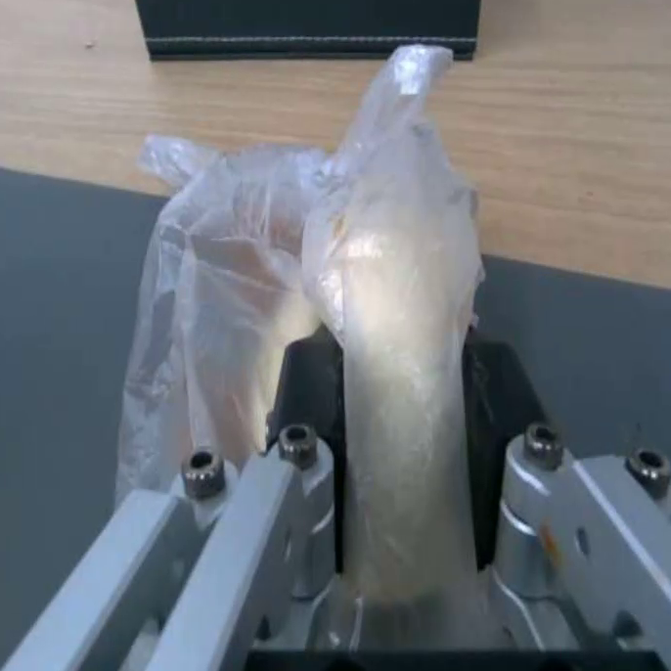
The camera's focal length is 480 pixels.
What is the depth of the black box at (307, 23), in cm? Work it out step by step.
Physical size ≈ 21.0 cm
Edges: (142, 23), (477, 23)
Apparent size = 477 - 142 = 335 px
Distance from the camera = focal length · physical size / apparent size = 480 · 21.0 / 335 = 30.1 cm
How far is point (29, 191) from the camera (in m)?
0.218
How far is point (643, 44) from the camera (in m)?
0.275
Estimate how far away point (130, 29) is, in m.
0.321
